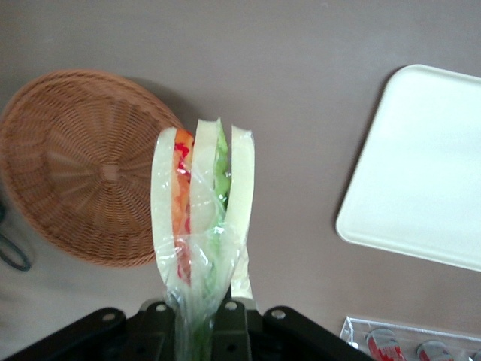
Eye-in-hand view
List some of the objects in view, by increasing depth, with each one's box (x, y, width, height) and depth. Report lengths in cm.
white rectangular tray: [336, 65, 145, 206], 42.9 cm
brown wicker basket: [0, 70, 181, 197], 43.8 cm
red soda can: [366, 329, 41, 32], 52.5 cm

